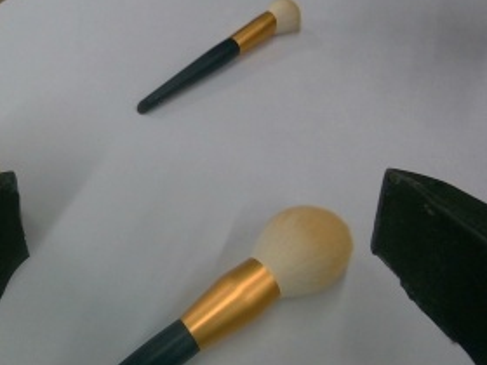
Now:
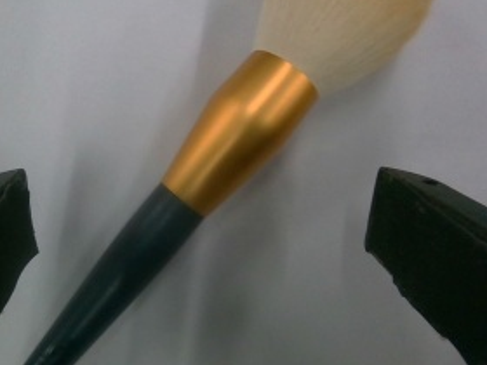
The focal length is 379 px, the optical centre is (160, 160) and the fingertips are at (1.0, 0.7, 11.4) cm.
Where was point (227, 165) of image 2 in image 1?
[220, 318]
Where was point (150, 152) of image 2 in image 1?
[175, 304]
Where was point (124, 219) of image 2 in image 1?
[147, 339]
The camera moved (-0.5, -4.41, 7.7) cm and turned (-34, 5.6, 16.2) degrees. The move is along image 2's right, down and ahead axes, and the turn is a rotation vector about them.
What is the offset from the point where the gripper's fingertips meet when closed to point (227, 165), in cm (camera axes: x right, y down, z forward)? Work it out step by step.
In image 1: (220, 318)
Lens distortion: small
With the camera's turn undone = (220, 318) rotated by (34, -5.6, -16.2) degrees = (188, 70)
Disparity in y = 70 - 165 = -95 px
Pixels from centre = 70 - 160 = -90 px
Depth = (focal length * move down - pixels from centre * move ahead) / disparity = (379 * (-4.41) - (-90) * 7.7) / (-95) = (-1671.39 - (-693)) / (-95) = -978.39 / (-95) = 10.3 cm
Right of the camera = (x - centre x) * depth / focal length = (227 - 160) * 10.3 / 379 = 1.8 cm
Down from the camera = (y - centre y) * depth / focal length = (165 - 160) * 10.3 / 379 = 0.1 cm
Offset = (right, down, depth) - fingertips = (1.8, 0.1, 10.3) - (1.0, 0.7, 11.4) = (0.8, -0.6, -1.1) cm
If I closed now, would that point be between the fingertips? yes
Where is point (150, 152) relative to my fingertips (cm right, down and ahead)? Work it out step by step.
In image 1: (175, 304)
Lens distortion: small
With the camera's turn undone = (175, 304) rotated by (34, -5.6, -16.2) degrees = (144, 70)
Disparity in y = 70 - 152 = -82 px
Pixels from centre = 70 - 160 = -90 px
Depth = (focal length * move down - pixels from centre * move ahead) / disparity = (379 * (-4.41) - (-90) * 7.7) / (-82) = (-1671.39 - (-693)) / (-82) = -978.39 / (-82) = 11.9 cm
Right of the camera = (x - centre x) * depth / focal length = (150 - 160) * 11.9 / 379 = -0.3 cm
Down from the camera = (y - centre y) * depth / focal length = (152 - 160) * 11.9 / 379 = -0.3 cm
Offset = (right, down, depth) - fingertips = (-0.3, -0.3, 11.9) - (1.0, 0.7, 11.4) = (-1.3, -1.0, 0.5) cm
If I closed now, would that point be between the fingertips? maybe
